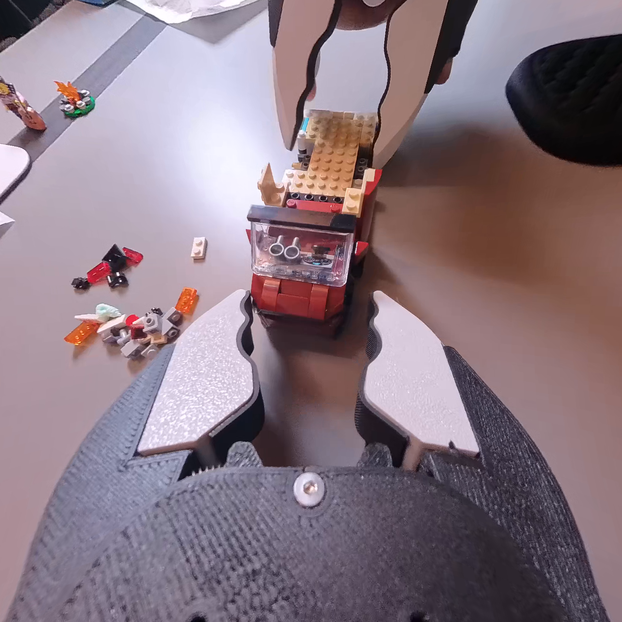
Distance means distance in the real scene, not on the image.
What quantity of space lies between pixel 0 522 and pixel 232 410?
170 millimetres

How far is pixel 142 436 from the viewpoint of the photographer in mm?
62

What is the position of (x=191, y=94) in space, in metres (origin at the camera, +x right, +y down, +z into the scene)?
(-0.120, -0.218, 0.263)

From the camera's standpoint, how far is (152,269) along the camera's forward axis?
185 mm

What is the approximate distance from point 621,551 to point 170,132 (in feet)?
1.304

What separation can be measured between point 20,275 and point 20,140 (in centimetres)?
17.0

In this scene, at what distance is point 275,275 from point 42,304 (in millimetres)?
177

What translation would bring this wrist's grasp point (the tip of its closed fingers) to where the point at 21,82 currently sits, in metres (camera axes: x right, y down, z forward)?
(-0.329, -0.250, 0.152)

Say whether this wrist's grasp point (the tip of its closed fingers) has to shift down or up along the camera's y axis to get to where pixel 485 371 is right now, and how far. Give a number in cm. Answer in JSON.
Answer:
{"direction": "down", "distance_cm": 4.2}

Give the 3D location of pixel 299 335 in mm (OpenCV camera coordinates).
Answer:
(-7, 15, 158)

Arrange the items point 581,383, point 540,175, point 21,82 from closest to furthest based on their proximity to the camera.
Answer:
point 581,383
point 540,175
point 21,82

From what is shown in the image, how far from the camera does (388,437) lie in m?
0.068

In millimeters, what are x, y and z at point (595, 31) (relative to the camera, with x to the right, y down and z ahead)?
(273, -268, 250)

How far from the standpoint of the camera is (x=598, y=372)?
0.454 feet

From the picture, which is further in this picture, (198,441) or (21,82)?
(21,82)

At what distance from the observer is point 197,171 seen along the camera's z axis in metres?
0.220

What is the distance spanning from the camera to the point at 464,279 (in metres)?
0.165

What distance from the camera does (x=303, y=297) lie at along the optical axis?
12.5 cm

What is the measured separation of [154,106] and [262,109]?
11.2 cm

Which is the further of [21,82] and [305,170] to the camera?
[21,82]

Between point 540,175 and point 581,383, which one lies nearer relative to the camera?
point 581,383

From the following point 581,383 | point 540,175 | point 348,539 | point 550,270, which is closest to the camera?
point 348,539

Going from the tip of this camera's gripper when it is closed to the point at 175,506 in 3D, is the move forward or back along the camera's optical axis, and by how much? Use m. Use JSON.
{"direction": "back", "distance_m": 0.097}

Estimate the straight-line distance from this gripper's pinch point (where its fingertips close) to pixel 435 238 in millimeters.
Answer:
100

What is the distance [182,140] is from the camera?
0.777 feet

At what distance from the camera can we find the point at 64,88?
254 mm

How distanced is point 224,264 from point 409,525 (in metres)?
0.172
